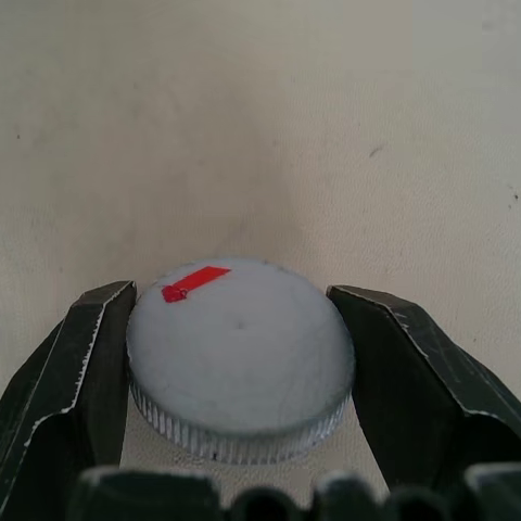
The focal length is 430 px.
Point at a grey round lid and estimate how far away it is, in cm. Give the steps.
Pixel: (241, 350)
Endpoints: (130, 360), (353, 360)
Span in the image = 353 - 130 = 223 px
Physical span ≈ 4.3 cm
Depth = focal length · physical span / span in the image = 430 · 4.3 / 223 = 8.3 cm
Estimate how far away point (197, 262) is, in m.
0.097
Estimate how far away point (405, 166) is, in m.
0.136
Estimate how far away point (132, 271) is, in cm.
11.6
